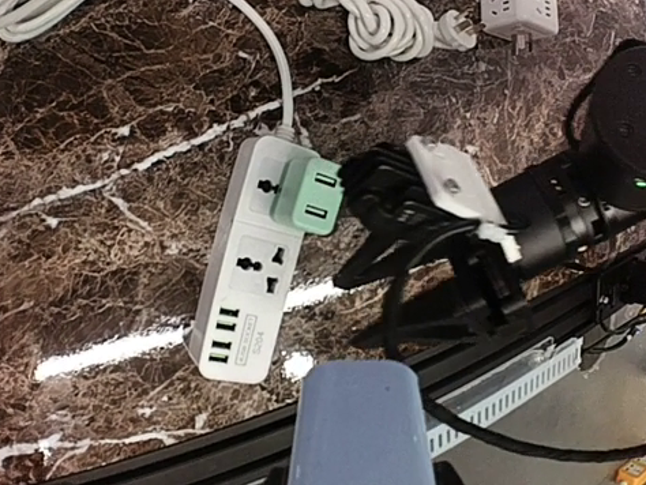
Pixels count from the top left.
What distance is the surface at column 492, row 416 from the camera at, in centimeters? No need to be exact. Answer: 46 cm
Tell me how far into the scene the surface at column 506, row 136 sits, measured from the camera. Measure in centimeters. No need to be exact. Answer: 42 cm
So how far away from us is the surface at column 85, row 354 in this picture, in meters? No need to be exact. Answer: 0.27 m
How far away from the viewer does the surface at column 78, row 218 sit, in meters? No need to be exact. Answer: 0.26 m
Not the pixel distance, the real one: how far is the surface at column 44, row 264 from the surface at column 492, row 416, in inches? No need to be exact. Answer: 18 in
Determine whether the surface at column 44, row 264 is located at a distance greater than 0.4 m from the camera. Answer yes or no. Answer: No
